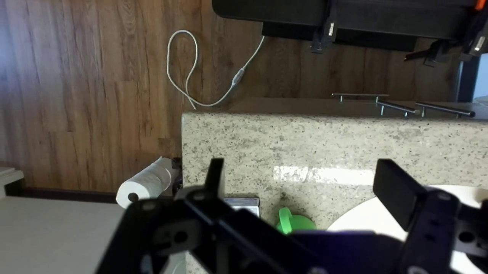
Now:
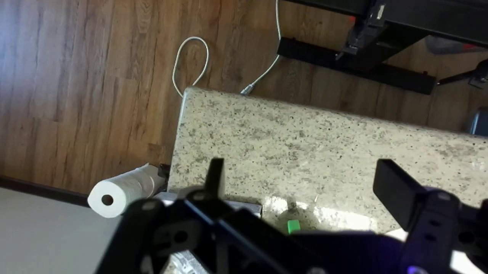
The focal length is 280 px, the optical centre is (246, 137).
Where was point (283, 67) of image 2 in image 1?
[270, 46]
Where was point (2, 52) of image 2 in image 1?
[5, 75]
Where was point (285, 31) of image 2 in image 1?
hidden
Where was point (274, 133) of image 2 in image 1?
[260, 141]
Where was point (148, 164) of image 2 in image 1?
[161, 157]
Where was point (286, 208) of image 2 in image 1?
[278, 197]
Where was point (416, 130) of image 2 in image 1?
[373, 122]
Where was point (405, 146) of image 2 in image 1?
[365, 136]
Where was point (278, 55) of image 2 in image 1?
[263, 36]
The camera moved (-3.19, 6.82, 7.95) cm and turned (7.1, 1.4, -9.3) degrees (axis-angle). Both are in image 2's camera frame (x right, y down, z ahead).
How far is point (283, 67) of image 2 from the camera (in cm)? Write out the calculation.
Match in image 1: (270, 46)
Lens distortion: small
With the camera's turn undone = (270, 46) rotated by (-7.1, -1.4, 9.3) degrees = (274, 87)
Disparity in y = 87 - 67 = 20 px
Pixels from centre = 87 - 137 = -50 px
Depth = (focal length * move down - pixels from centre * move ahead) / disparity = (280 * 6.82 - (-50) * 7.95) / 20 = (1909.6 - (-397.5)) / 20 = 2307.1 / 20 = 115.4 cm
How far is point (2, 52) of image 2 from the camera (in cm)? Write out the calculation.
Match in image 1: (5, 75)
Lens distortion: small
With the camera's turn undone = (5, 75) rotated by (-7.1, -1.4, 9.3) degrees = (10, 71)
Disparity in y = 71 - 52 = 19 px
Pixels from centre = 71 - 137 = -66 px
Depth = (focal length * move down - pixels from centre * move ahead) / disparity = (280 * 6.82 - (-66) * 7.95) / 19 = (1909.6 - (-524.7)) / 19 = 2434.3 / 19 = 128.1 cm
